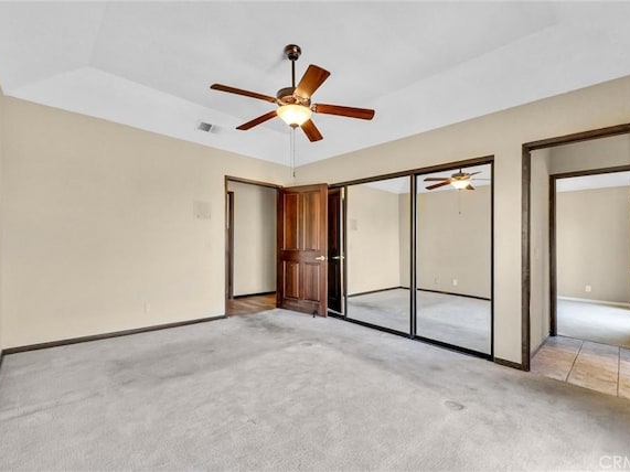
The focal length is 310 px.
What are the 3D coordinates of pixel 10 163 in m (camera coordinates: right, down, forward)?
(-3.10, -0.74, 3.32)

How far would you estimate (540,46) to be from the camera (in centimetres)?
259

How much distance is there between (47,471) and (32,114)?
11.5ft

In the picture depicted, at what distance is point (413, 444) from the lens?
1815mm

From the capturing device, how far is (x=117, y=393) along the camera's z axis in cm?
248

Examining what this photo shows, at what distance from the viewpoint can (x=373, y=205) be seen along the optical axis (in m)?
6.96

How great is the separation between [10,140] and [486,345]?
218 inches

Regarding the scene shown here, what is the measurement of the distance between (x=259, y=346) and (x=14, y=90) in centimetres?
368

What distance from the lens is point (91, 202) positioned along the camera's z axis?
378cm

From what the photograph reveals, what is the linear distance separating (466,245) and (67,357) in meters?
6.38

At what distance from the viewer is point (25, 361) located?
3.13 m

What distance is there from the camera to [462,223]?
6326mm

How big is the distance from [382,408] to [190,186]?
3.83 m

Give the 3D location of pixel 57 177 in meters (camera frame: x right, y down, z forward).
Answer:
(-2.84, -0.65, 3.58)

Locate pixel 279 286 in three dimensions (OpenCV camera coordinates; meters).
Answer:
(-0.63, 0.91, 5.68)

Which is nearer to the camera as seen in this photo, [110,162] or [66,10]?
[66,10]

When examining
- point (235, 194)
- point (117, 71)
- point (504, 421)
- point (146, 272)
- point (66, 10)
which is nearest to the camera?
point (504, 421)

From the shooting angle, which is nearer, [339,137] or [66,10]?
[66,10]

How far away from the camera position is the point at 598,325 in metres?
4.44

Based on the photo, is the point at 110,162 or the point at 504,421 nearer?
the point at 504,421

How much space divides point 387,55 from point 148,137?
3175 millimetres

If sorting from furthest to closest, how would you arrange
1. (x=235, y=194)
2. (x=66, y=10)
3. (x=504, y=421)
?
(x=235, y=194)
(x=66, y=10)
(x=504, y=421)

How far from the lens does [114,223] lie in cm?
393
